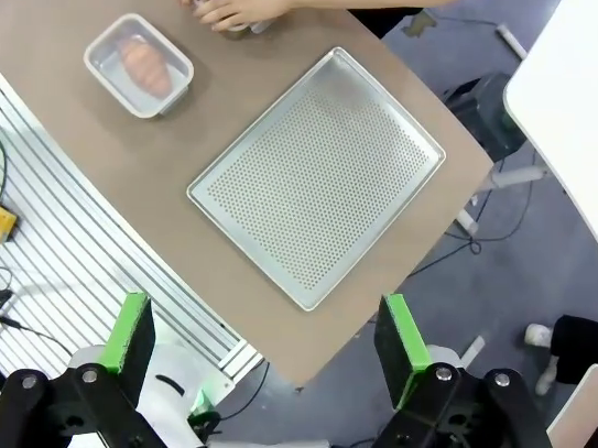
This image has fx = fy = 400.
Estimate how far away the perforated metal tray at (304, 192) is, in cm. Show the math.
Real span ≈ 30.6 cm
Edges: (260, 116), (379, 235)
Apparent span = √((379 − 260)² + (235 − 116)²) = 168 px
Distance from the camera = focal length × real span ÷ apparent span = 400 × 30.6 ÷ 168 = 72.9 cm
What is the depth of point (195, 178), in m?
0.697
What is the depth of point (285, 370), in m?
0.675
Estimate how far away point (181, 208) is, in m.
0.689
